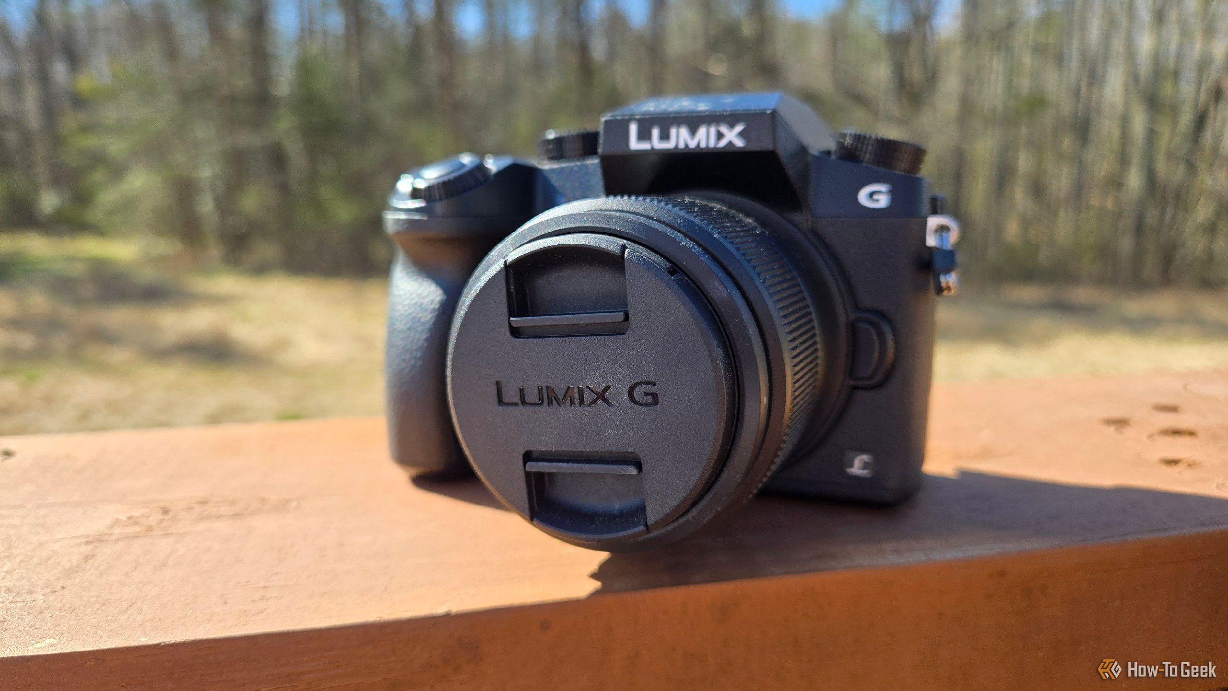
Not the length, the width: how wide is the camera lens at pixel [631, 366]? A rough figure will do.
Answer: 0.06 meters
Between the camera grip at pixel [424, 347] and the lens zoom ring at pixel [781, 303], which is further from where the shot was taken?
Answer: the camera grip
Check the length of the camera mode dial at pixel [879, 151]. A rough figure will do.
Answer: 0.02 meters
